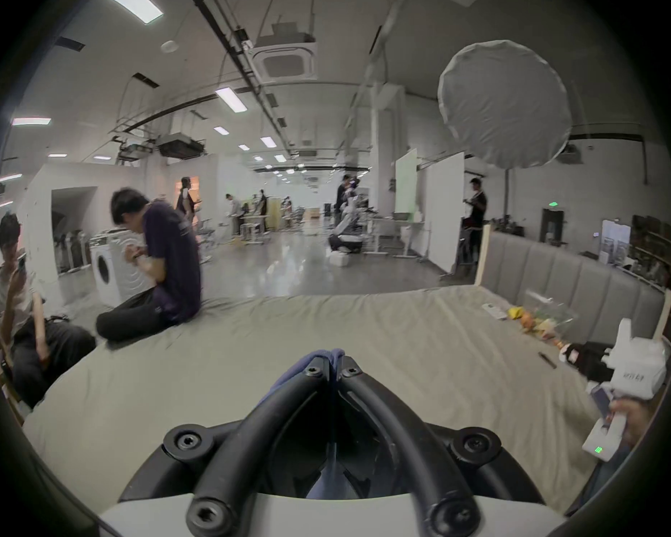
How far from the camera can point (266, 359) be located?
54.7 cm

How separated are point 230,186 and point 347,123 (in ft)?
14.86

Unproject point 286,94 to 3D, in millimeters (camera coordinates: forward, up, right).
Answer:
(4764, 5408, -1513)

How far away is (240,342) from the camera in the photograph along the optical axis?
61.6cm

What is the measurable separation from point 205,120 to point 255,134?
1.89 meters

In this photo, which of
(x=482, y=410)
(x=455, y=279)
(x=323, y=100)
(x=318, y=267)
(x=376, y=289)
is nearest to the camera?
(x=482, y=410)

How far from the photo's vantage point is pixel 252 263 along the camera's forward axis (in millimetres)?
3485

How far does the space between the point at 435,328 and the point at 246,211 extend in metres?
6.01

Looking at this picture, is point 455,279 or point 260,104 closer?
point 455,279

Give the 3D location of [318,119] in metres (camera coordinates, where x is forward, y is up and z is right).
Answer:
(5.969, 5.206, -0.584)

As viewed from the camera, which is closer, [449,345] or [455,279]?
[449,345]

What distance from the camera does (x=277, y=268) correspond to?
3.20 meters

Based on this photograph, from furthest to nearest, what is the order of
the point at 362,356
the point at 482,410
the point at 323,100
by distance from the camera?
the point at 323,100
the point at 362,356
the point at 482,410

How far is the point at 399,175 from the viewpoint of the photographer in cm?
416.5

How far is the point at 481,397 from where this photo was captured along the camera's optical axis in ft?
1.21

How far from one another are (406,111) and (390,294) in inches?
258.41

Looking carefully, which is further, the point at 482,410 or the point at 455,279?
the point at 455,279

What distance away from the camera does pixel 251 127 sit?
5.50 m

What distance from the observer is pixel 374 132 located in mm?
5122

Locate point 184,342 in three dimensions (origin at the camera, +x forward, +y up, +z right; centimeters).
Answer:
(56.5, -26.2, -52.9)

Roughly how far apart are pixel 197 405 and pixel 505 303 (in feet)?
4.32

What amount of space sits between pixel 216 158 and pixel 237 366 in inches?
279.35

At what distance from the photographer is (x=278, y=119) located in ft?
19.16
